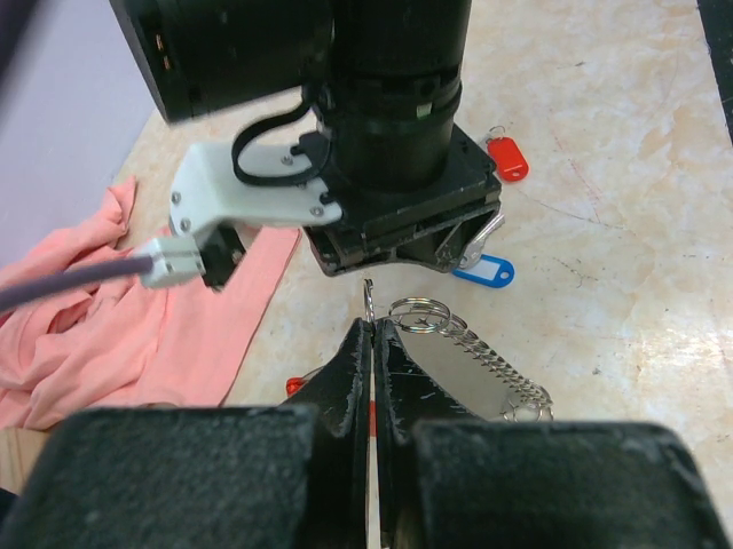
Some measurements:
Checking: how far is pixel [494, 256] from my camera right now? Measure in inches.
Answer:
around 12.5in
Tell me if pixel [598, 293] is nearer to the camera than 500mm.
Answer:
yes
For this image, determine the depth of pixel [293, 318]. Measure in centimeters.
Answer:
around 37.1cm
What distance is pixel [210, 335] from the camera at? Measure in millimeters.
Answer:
around 397mm
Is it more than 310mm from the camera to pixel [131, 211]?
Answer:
yes
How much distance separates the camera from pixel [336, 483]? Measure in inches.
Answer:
around 2.0in
